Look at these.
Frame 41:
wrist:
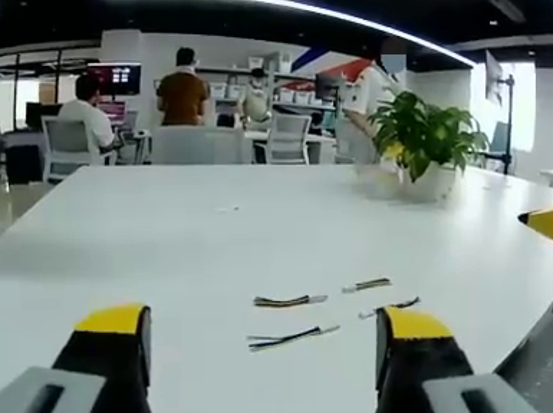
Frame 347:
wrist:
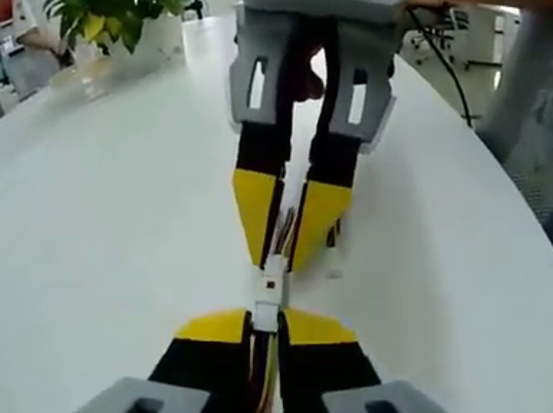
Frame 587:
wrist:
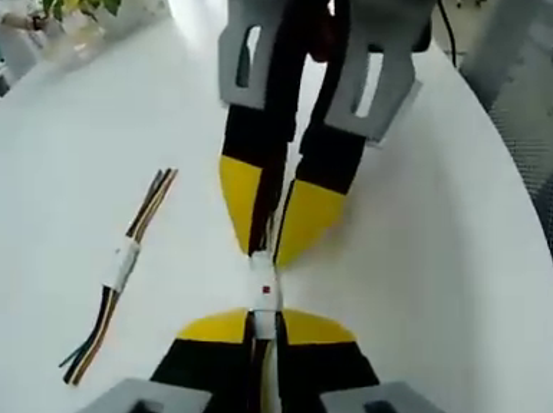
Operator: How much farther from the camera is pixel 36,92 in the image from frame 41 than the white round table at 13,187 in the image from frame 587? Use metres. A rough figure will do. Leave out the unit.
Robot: 3.9
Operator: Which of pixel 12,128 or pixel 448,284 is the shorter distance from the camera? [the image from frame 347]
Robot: pixel 448,284
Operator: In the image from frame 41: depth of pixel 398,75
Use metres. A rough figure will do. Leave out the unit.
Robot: 1.8
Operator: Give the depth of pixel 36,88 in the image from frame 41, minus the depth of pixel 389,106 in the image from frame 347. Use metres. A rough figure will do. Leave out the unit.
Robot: 4.0
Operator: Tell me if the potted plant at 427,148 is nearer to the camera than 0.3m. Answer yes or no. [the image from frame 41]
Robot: No.
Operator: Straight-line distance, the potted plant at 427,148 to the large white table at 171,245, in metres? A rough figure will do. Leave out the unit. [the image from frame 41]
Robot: 0.7
